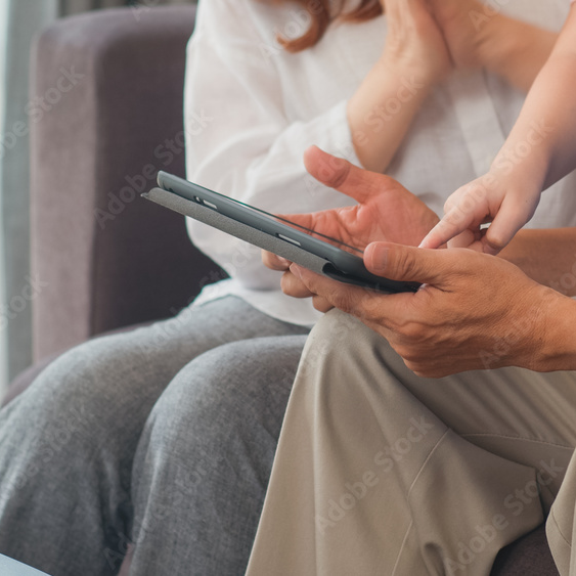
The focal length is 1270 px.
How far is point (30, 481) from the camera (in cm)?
114.2
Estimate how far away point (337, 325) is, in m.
0.990
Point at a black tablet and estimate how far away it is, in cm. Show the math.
Pixel: (271, 233)
Endpoints: (157, 182), (414, 291)
Size in pixels = sqrt((414 - 157)^2 + (291 - 182)^2) = 279 px
Physical size: about 20.0 cm
Distance from the camera = focal length * physical size / size in pixels = 1270 * 20.0 / 279 = 91.0 cm
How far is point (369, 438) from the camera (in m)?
0.971
